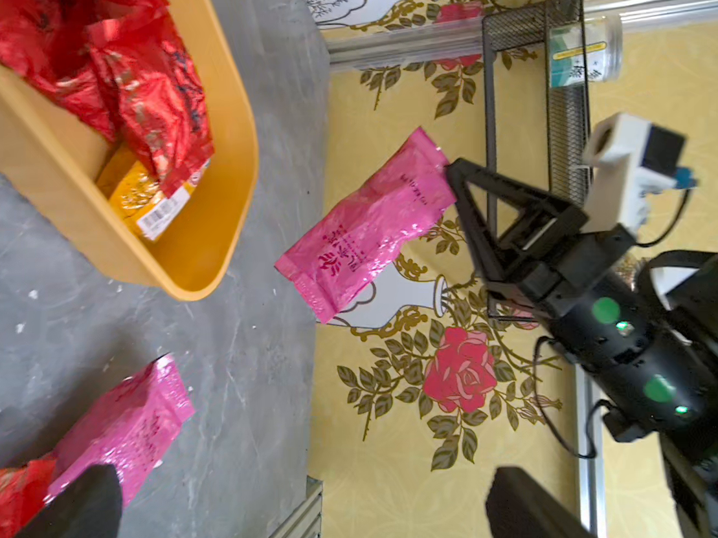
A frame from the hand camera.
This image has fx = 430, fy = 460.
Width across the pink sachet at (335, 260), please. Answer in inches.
~2.1 in
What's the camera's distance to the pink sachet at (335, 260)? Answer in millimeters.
~301 mm
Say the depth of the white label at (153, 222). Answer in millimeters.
~298 mm
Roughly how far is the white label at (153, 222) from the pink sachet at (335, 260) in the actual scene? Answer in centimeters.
~12.7 cm
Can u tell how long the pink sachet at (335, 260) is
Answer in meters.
~0.132 m
